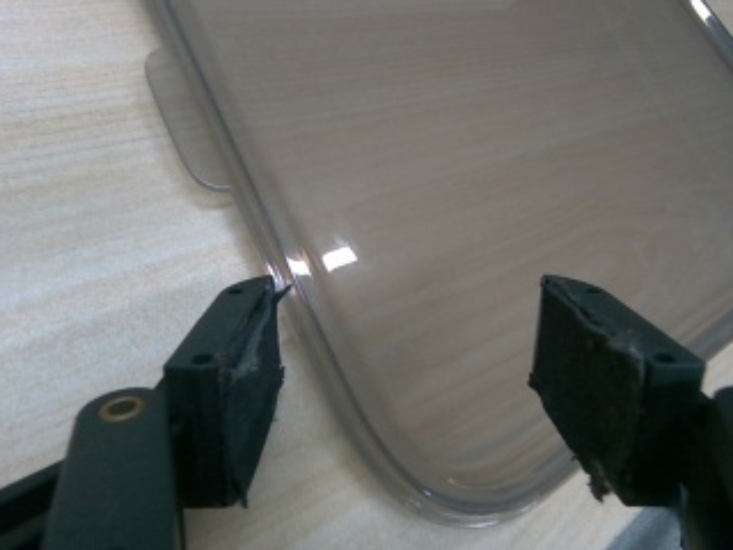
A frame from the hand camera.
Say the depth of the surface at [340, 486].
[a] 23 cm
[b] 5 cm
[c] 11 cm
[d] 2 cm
c
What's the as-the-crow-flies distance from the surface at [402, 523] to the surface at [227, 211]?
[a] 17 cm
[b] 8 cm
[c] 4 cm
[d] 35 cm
b
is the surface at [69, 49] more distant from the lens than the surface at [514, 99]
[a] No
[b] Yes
a
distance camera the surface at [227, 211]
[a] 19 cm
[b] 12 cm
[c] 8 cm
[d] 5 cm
b
